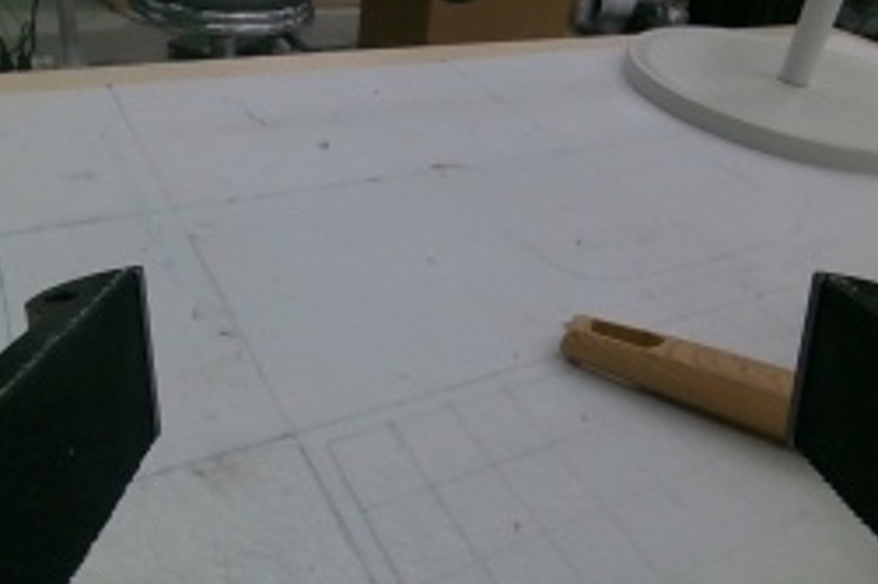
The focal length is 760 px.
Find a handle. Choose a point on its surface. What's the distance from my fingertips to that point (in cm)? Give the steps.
Where the fingertips would meet: pixel (467, 315), depth: about 11.2 cm
Handle: pixel (722, 382), depth: about 22.2 cm
Ahead = object depth - fingertip depth = 22.2 - 11.2 = 11.0 cm
Right of the fingertips: about 8.5 cm
Down from the fingertips: about 2.6 cm
Total distance = sqrt(ahead^2 + right^2 + down^2) = sqrt(11.0^2 + 8.5^2 + 2.6^2) = 14.1 cm
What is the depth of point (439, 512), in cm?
18.7
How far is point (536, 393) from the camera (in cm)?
22.7
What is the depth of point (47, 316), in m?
0.08
